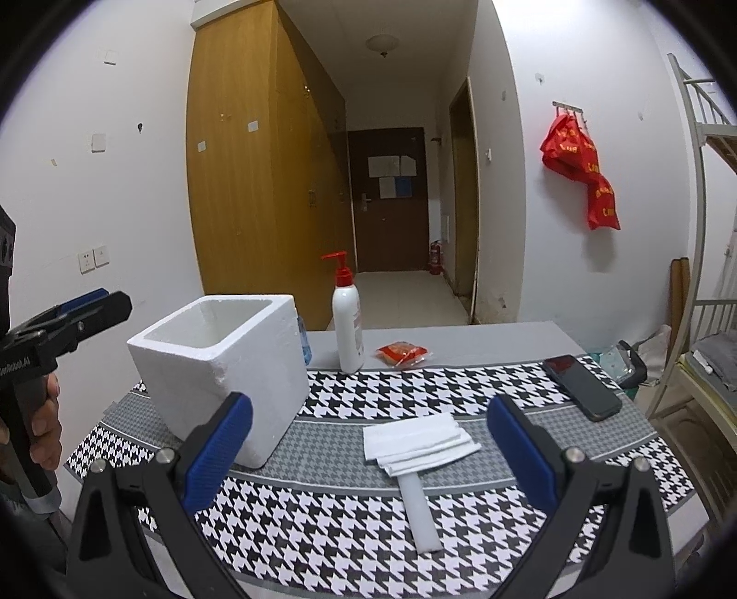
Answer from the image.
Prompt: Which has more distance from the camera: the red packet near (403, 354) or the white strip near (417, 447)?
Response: the red packet

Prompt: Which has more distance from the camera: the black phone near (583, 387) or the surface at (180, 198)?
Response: the surface at (180, 198)

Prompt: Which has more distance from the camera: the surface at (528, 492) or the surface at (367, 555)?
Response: the surface at (367, 555)

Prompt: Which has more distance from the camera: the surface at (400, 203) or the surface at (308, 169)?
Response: the surface at (400, 203)

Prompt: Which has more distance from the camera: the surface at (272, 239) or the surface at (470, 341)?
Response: the surface at (272, 239)

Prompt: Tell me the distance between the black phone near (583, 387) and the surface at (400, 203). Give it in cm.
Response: 368.3 cm

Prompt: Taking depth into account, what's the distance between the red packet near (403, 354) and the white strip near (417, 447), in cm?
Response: 19.8 cm

